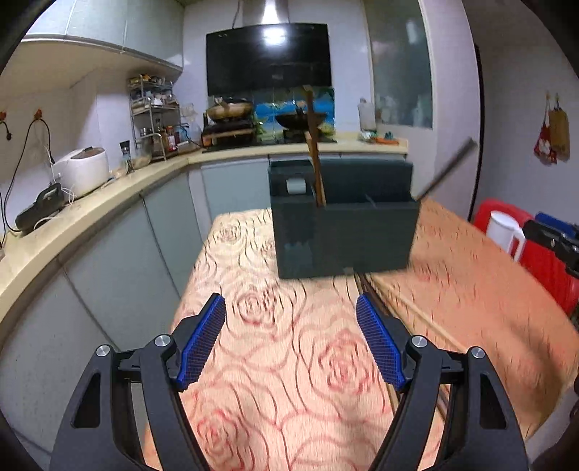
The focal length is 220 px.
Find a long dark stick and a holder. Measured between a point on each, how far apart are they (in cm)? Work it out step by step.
Long dark stick: at (367, 286), depth ≈ 30.0 cm
Holder: at (344, 221), depth ≈ 27.8 cm
Difference in the image plane ≈ 9.8 cm
Depth difference = 30.0 - 27.8 = 2.2 cm
Total distance = sqrt(difference in the image plane^2 + depth difference^2) = sqrt(9.8^2 + 2.2^2) = 10.0 cm
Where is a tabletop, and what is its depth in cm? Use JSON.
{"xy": [289, 362], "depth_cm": 21.0}
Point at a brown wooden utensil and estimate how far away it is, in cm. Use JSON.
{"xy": [313, 144], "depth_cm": 20.8}
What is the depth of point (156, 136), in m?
1.032
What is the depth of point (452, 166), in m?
0.228
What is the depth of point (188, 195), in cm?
108.9
